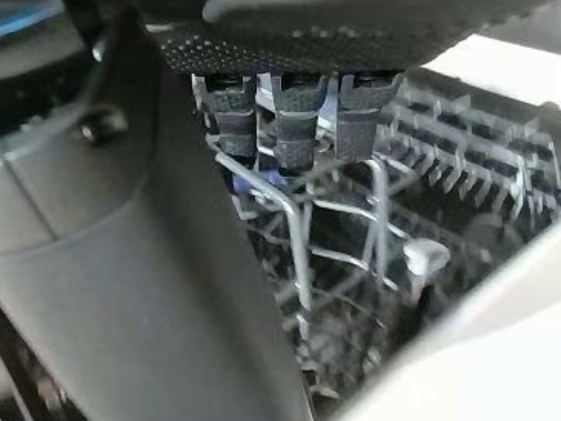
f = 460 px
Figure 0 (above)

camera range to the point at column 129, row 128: 5 cm
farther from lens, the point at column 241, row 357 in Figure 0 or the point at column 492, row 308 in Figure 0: the point at column 492, row 308 in Figure 0
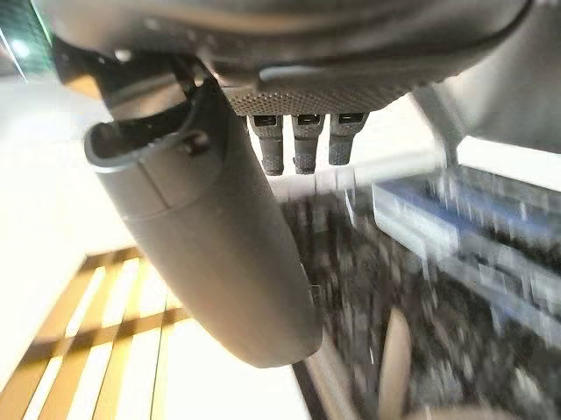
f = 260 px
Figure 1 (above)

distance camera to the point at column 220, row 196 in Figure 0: 7 cm
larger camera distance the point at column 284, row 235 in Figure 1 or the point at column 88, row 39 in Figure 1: the point at column 284, row 235 in Figure 1
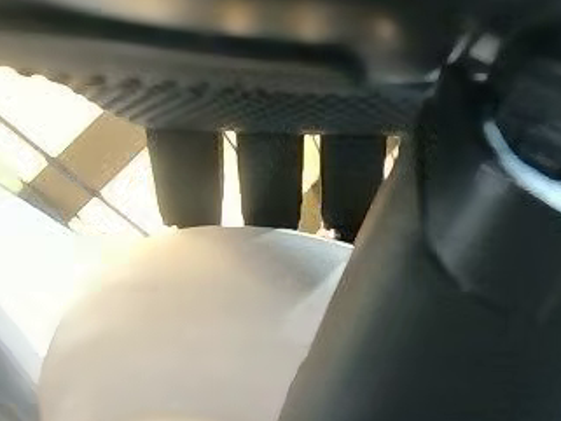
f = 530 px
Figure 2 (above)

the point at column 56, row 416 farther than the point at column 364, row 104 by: 5 cm
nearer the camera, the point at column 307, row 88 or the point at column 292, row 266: the point at column 307, row 88
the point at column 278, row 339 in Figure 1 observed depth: 8 cm
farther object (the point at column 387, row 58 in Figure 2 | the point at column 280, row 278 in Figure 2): the point at column 280, row 278 in Figure 2
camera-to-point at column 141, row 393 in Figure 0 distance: 7 cm
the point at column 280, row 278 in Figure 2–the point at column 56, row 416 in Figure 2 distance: 6 cm
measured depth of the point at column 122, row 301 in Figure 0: 6 cm
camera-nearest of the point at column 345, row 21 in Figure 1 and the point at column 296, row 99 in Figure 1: the point at column 345, row 21 in Figure 1
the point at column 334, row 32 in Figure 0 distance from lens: 7 cm
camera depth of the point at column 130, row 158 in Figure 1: 5 cm
